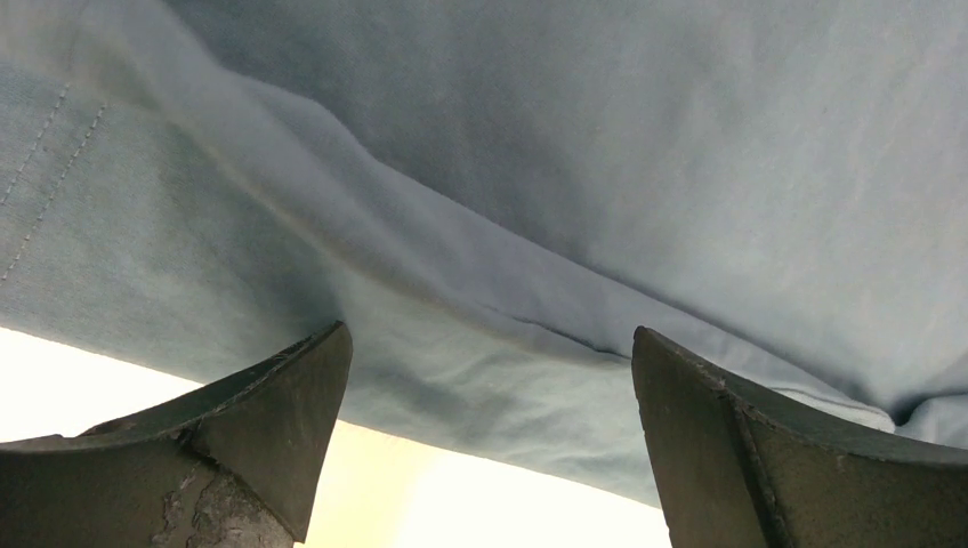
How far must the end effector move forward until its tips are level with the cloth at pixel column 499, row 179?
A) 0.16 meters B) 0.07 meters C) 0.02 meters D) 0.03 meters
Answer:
D) 0.03 meters
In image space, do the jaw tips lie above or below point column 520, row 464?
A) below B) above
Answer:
B) above
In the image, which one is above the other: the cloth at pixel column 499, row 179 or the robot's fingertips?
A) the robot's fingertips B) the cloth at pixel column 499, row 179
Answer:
B) the cloth at pixel column 499, row 179
